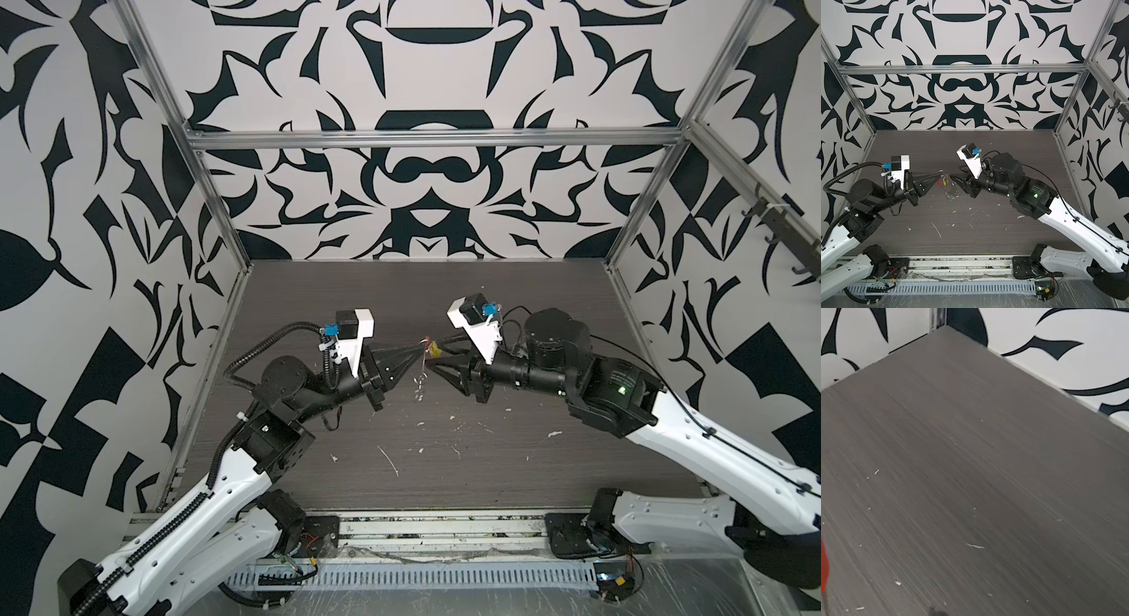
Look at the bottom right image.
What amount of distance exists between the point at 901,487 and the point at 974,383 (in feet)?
0.924

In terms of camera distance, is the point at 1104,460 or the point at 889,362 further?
the point at 889,362

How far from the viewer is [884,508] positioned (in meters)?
0.541

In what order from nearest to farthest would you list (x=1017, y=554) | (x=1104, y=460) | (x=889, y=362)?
(x=1017, y=554)
(x=1104, y=460)
(x=889, y=362)

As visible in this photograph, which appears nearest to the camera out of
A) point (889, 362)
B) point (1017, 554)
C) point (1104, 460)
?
point (1017, 554)

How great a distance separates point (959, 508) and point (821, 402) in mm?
346

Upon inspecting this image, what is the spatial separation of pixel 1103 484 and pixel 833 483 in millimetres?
409

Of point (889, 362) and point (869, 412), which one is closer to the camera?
point (869, 412)

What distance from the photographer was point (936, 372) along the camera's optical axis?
76.2 centimetres

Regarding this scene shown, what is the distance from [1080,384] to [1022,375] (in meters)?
0.102

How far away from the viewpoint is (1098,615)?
0.501 m

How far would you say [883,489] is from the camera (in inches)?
22.15

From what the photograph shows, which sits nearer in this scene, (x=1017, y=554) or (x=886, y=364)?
(x=1017, y=554)

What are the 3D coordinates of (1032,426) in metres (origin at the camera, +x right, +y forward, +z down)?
(0.088, 0.686, -0.060)

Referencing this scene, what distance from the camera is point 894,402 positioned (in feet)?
2.263

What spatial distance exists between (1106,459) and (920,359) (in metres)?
0.392

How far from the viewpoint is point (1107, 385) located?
0.723 meters

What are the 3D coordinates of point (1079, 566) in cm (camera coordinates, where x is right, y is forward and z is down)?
(11.9, 53.5, 12.0)

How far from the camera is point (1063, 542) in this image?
1.809ft

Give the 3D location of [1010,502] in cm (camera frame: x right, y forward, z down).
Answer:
(4.2, 58.0, 5.4)

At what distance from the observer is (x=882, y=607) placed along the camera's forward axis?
0.456m

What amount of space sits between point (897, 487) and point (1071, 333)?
0.412m

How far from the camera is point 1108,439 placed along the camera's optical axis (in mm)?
685
